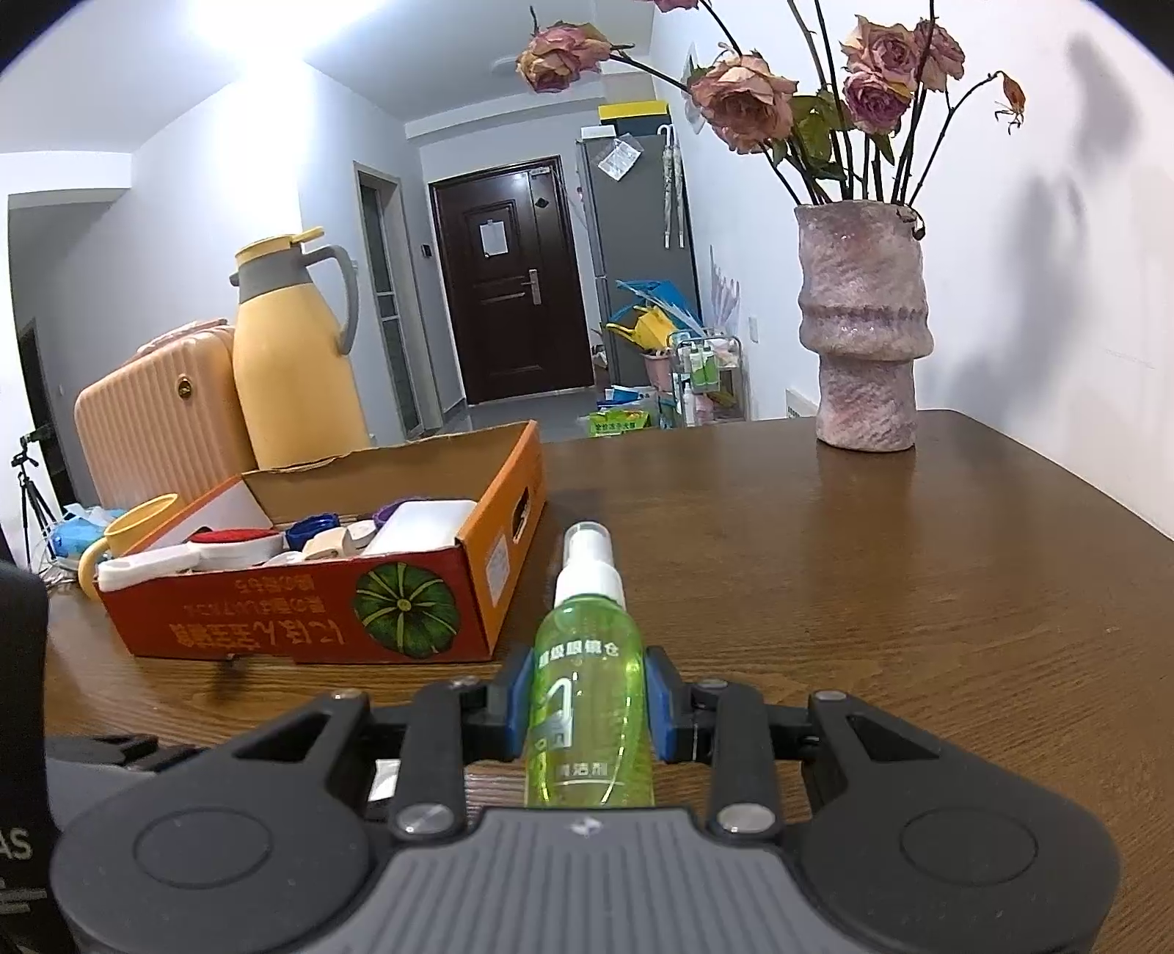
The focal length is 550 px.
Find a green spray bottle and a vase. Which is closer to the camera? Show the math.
Green spray bottle: pixel (588, 756), depth ≈ 10.5 cm
Vase: pixel (862, 299), depth ≈ 40.5 cm
Depths: 10.5 < 40.5
Closer: green spray bottle
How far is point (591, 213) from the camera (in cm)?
262.3
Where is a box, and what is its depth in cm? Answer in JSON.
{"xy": [299, 610], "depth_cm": 27.0}
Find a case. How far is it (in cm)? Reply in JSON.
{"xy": [161, 425], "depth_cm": 50.3}
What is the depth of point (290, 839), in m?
0.047
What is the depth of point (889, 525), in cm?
34.7
